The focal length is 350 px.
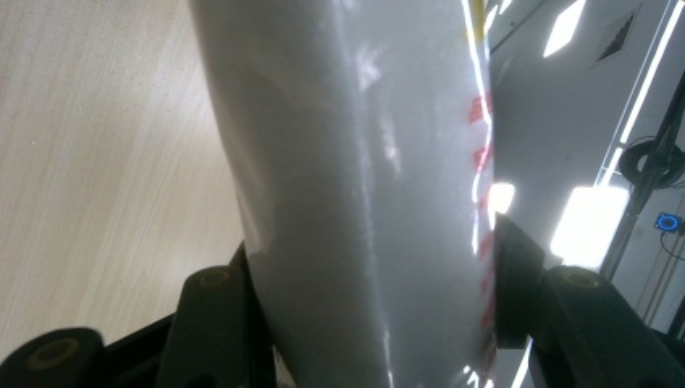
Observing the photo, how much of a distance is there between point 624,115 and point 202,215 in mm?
2135

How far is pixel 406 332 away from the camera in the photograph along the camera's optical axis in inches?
2.55

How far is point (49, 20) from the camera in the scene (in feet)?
0.47

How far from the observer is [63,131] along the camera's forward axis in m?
0.17

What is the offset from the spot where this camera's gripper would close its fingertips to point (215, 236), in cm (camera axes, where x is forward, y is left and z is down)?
(34.6, 17.4, 5.0)

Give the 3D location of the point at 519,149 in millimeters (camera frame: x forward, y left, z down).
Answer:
(2065, -1048, -261)

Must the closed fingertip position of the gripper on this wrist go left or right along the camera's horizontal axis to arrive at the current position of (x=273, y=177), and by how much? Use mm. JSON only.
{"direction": "left", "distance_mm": 20}

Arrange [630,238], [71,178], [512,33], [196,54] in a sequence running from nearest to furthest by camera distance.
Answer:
[71,178], [196,54], [630,238], [512,33]

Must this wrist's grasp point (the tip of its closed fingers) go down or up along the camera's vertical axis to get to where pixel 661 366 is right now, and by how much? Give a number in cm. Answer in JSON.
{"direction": "down", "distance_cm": 1.8}

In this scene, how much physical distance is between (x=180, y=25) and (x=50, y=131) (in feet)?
0.36

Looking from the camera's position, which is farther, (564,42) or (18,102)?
(564,42)

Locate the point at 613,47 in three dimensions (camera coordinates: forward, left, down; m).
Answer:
(1.791, -1.394, -0.750)

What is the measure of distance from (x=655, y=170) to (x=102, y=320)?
2124 mm

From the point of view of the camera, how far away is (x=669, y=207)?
5.379 feet

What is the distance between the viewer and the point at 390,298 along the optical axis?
0.06 metres

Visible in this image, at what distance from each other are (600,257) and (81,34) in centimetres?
222.1

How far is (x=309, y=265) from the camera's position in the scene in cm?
6.2

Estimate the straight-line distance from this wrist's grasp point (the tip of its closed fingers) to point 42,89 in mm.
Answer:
152

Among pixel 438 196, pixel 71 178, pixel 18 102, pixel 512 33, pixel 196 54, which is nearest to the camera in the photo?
pixel 438 196

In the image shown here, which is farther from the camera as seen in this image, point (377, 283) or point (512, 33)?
point (512, 33)

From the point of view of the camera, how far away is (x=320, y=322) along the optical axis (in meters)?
0.06

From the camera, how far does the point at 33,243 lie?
0.17 metres

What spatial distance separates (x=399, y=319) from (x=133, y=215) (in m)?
0.25

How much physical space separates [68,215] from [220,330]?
0.602 ft

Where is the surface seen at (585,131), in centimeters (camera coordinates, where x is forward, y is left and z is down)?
(186.1, -130.1, -33.1)

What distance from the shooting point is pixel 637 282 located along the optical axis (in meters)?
1.72

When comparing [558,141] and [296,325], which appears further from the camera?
[558,141]
